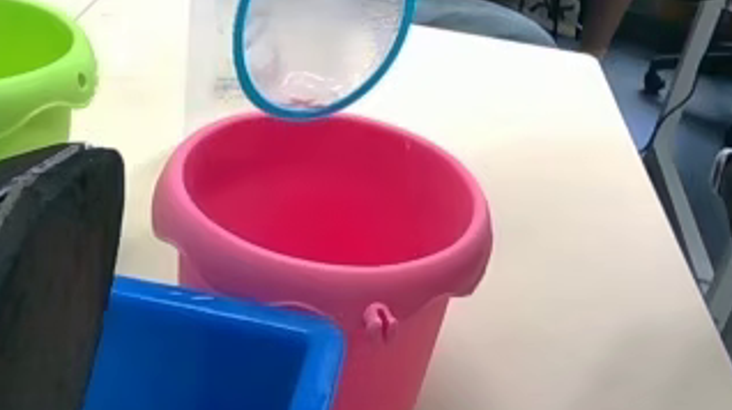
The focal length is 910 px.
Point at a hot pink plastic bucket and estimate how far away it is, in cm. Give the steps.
Position in the image: (344, 183)
Edge pixels: (237, 117), (429, 359)
Size in pixels = √((429 - 237)² + (359 - 117)²) = 309 px
Actual size ≈ 11.5 cm
Distance from the camera = focal length × actual size / size in pixels = 910 × 11.5 / 309 = 33.9 cm
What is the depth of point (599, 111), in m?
0.648
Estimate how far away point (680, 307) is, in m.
0.436
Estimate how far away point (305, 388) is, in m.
0.237
